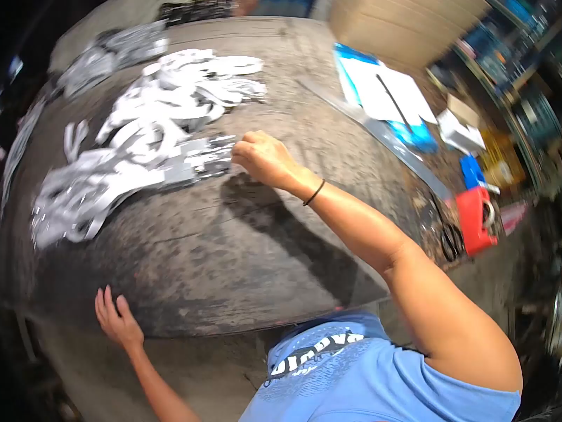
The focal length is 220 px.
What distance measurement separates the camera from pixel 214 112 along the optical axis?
0.49 m

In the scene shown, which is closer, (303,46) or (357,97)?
(357,97)

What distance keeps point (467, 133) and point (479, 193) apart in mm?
327

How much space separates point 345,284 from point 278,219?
19.9 centimetres

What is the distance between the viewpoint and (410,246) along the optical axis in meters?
0.28

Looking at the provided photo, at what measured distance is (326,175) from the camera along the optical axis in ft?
1.68

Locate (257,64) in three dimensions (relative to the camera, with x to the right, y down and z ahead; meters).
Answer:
(-0.089, -0.464, 0.571)

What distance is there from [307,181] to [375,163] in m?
0.30

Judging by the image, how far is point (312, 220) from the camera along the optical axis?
0.47 metres

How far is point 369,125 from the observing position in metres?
0.58

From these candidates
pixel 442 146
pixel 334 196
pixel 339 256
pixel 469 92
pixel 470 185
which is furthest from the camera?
pixel 469 92

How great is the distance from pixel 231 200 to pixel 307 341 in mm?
321

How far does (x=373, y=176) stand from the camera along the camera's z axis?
52.4cm

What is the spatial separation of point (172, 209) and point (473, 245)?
2.735 ft

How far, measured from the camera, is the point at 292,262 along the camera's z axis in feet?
1.41

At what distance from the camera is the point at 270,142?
36.0cm

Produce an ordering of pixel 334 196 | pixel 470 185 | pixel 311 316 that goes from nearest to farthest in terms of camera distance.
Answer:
pixel 334 196 < pixel 311 316 < pixel 470 185

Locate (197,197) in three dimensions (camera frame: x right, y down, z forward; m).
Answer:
(-0.181, -0.030, 0.445)

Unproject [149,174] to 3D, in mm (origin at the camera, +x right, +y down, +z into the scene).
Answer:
(-290, -80, 405)

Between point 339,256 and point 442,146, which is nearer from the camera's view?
point 339,256

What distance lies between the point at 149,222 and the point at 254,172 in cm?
26.6

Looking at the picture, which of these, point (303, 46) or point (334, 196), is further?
point (303, 46)

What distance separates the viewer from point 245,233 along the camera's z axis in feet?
1.45
